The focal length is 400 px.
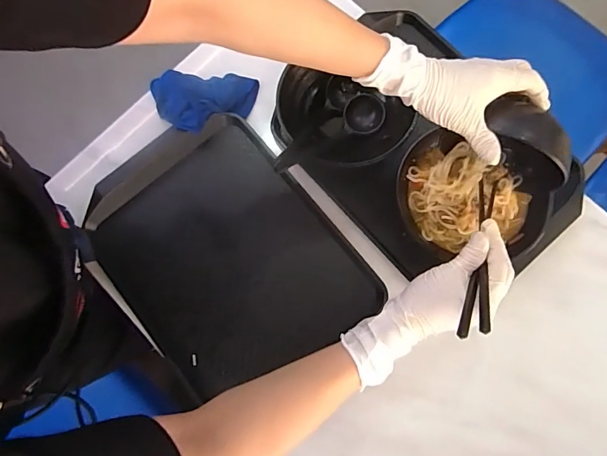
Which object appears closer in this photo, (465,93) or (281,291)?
(465,93)

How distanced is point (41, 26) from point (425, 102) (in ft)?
1.054

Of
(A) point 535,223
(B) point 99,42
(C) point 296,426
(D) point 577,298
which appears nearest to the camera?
(B) point 99,42

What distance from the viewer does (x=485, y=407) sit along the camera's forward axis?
539mm

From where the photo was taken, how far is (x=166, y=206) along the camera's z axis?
24.09 inches

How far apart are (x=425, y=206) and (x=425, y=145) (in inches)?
3.35

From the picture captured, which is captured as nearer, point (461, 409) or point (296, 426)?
point (296, 426)

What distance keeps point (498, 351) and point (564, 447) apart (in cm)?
14.3

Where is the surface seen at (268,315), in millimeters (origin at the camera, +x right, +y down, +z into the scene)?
(-51, 127, 579)

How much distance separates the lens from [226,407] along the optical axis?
350 mm

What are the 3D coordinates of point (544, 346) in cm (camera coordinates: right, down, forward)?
(33.0, 16.2, 54.7)

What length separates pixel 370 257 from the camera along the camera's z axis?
57.2 cm

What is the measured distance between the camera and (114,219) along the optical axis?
59.9 centimetres

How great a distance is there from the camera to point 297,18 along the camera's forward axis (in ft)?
1.091

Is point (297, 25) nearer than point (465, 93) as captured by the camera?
Yes

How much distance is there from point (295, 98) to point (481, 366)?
0.450 m

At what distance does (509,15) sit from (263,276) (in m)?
0.935

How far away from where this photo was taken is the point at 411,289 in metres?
0.378

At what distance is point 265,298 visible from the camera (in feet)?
1.928

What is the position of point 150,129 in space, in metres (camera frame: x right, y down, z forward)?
(-0.252, -0.162, 0.660)

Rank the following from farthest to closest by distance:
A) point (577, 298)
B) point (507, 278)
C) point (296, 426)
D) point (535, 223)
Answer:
point (577, 298)
point (535, 223)
point (507, 278)
point (296, 426)

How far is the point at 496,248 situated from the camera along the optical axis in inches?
14.70

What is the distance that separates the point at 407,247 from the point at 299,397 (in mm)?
292
